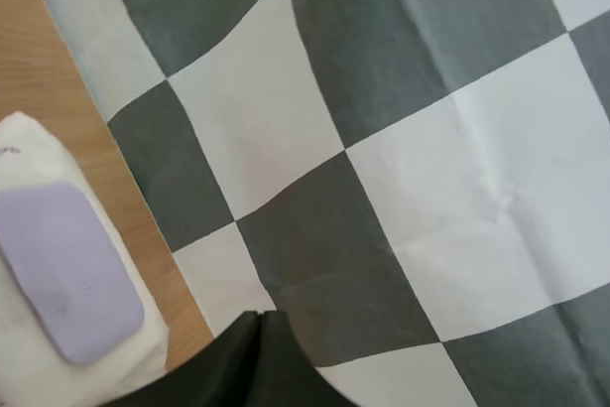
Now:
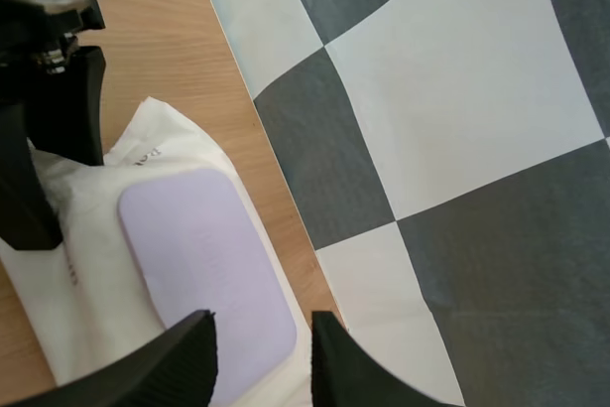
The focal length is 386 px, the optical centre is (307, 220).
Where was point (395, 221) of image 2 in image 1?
[234, 222]
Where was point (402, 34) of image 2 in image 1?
[226, 74]
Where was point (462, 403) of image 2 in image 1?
hidden
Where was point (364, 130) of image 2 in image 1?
[204, 148]
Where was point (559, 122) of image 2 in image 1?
[325, 140]
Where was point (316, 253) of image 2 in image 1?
[173, 255]
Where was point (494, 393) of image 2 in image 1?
[314, 346]
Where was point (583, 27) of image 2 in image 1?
[330, 79]
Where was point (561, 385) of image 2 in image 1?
[351, 327]
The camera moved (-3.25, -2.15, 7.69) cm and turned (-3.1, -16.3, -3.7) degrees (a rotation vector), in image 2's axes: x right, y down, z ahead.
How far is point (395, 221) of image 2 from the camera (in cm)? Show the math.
Match in image 1: (234, 222)
Lens distortion: small
Without the rotation = (234, 222) rotated by (3.1, 16.3, 3.7) degrees = (345, 200)
Parallax in x = 345 - 395 = -50 px
Pixels from centre = 345 - 307 = 38 px
Depth = (focal length * move right - pixels from centre * move ahead) / parallax = (386 * (-3.25) - 38 * 7.69) / (-50) = (-1254.5 - 292.22) / (-50) = -1546.72 / (-50) = 30.9 cm
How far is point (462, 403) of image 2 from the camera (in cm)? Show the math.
Match in image 1: hidden, so can't triangulate
Estimated depth: about 30.4 cm
